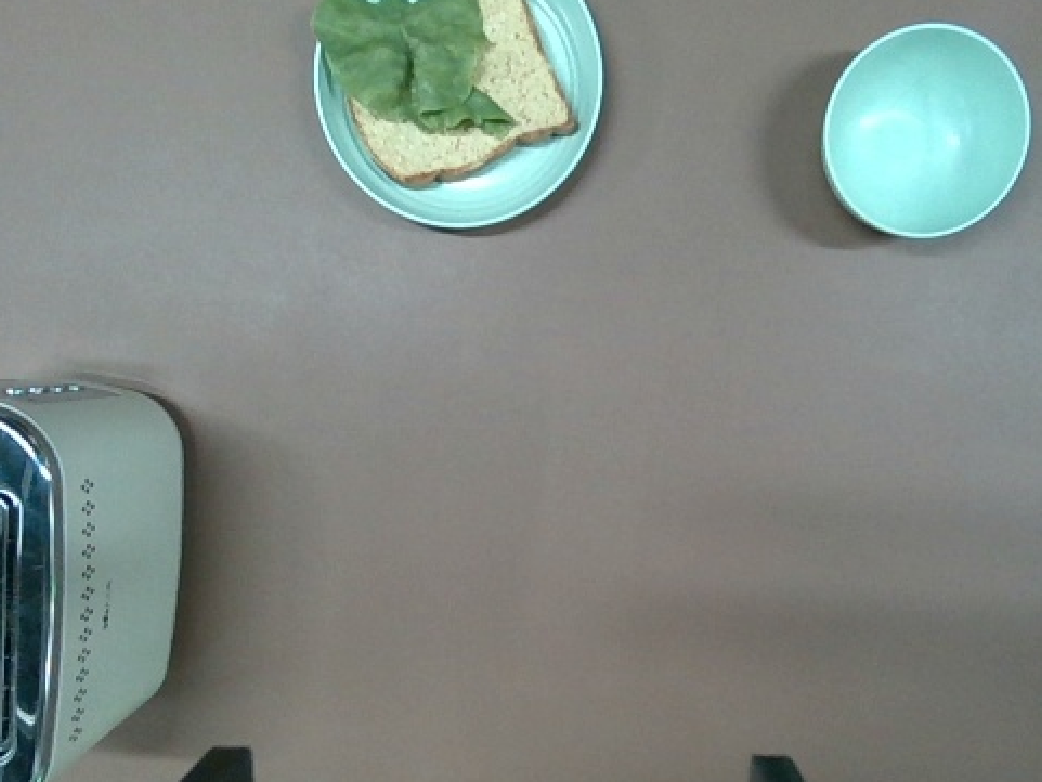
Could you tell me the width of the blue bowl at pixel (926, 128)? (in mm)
131mm.
